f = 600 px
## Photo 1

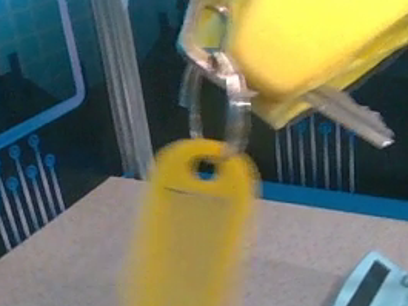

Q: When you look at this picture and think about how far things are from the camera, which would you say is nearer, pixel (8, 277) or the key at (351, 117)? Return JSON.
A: {"answer": "key at (351, 117)"}
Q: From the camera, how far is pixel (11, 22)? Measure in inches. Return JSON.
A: {"answer_in": 30.6}
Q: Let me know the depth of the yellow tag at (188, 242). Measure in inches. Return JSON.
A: {"answer_in": 5.4}
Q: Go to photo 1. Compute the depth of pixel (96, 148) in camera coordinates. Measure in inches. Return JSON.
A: {"answer_in": 37.4}
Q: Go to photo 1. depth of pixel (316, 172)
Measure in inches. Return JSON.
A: {"answer_in": 34.4}
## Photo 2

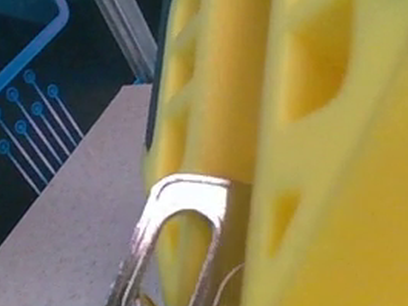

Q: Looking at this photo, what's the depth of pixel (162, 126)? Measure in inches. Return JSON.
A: {"answer_in": 3.6}
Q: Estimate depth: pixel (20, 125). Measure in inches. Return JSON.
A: {"answer_in": 29.9}
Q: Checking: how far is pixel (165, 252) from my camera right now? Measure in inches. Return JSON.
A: {"answer_in": 3.2}
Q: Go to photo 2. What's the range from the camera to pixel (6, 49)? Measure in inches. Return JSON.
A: {"answer_in": 29.2}
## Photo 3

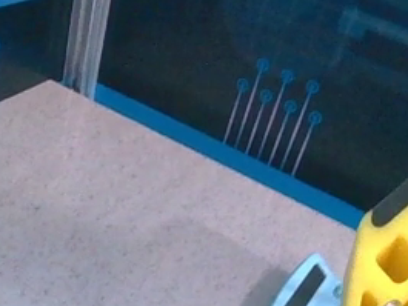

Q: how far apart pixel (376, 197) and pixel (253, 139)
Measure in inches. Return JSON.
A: {"answer_in": 7.3}
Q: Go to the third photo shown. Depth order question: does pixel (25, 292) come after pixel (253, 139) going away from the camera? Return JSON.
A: {"answer": false}
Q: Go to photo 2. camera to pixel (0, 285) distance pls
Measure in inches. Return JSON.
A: {"answer_in": 26.6}
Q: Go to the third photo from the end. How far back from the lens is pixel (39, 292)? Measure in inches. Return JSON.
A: {"answer_in": 28.2}
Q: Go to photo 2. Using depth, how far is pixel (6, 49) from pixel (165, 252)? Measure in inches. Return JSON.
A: {"answer_in": 28.2}
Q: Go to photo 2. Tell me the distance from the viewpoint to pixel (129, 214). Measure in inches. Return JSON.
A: {"answer_in": 27.0}
